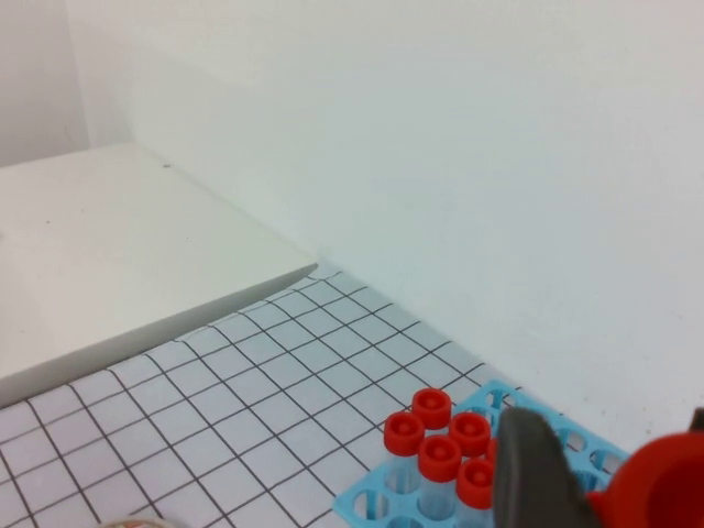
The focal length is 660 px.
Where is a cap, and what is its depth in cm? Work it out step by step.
Pixel: (431, 406)
Endpoints: (411, 409), (450, 409)
Size in pixels = 450 − 411 = 39 px
Real size ≈ 2.7 cm
Depth = focal length × real size / size in pixels = 660 × 2.7 / 39 = 45.7 cm
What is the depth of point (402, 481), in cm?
47.2
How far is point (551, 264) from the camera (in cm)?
57.3
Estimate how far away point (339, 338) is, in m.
0.717
